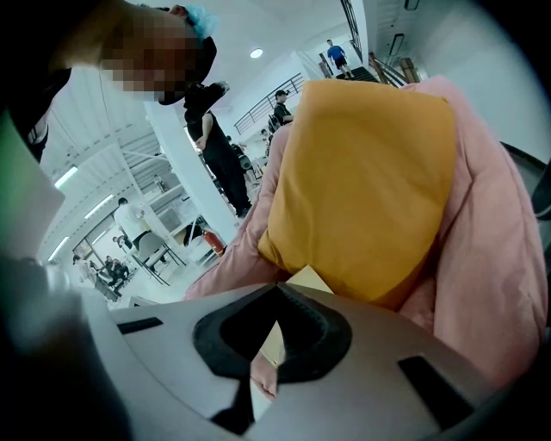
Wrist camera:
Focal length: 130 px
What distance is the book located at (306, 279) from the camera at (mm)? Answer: About 235 mm from the camera.
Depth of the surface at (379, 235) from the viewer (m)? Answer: I'd estimate 0.178 m.
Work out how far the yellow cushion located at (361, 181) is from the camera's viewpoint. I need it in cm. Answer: That's 18.1 cm.
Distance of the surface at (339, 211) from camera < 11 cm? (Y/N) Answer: N
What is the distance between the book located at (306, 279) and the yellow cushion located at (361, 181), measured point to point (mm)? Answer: About 201 mm.
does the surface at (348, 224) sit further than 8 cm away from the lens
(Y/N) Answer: Y
